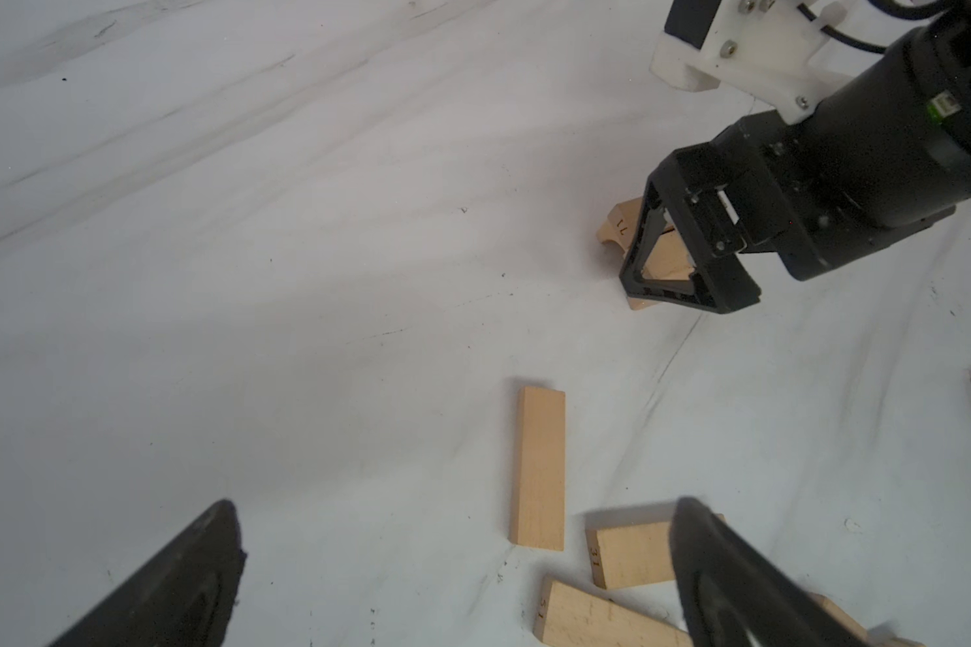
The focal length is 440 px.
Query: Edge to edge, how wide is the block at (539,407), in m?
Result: 0.027m.
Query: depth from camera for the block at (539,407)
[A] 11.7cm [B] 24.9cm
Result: B
